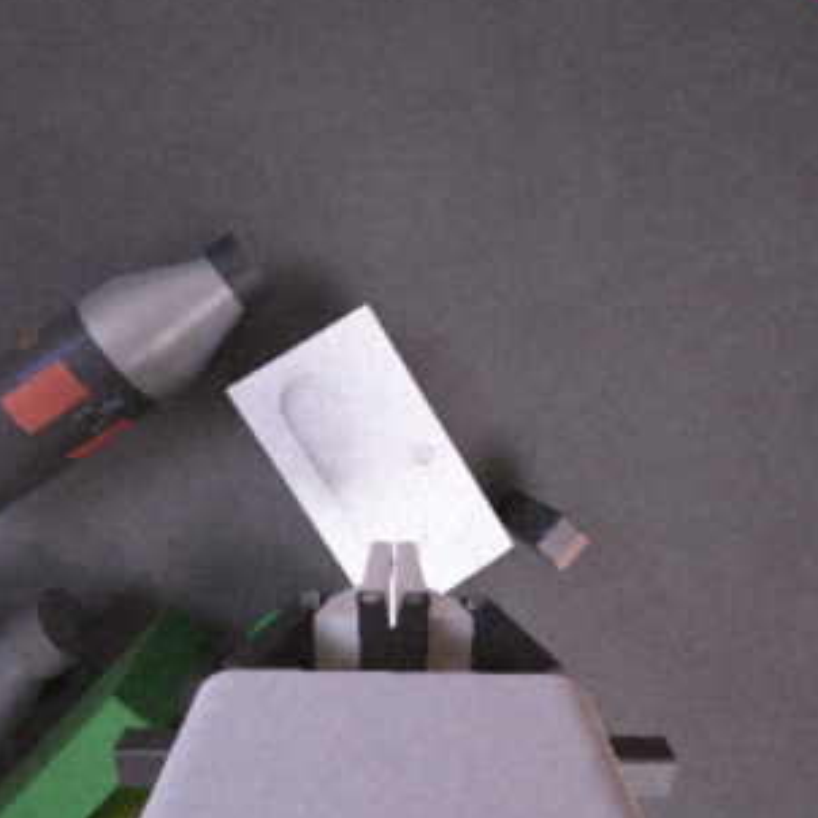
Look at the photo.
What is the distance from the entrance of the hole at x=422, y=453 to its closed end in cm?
0.5

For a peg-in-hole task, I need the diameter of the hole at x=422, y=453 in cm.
1.0

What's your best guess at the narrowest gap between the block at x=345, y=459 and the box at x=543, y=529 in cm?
0.5

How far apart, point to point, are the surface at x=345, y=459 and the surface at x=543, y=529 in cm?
8.3

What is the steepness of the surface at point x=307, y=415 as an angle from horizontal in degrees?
1

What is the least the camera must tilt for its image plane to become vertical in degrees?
79

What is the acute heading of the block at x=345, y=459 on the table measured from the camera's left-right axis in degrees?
58

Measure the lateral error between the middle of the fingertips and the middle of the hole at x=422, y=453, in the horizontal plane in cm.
3.5

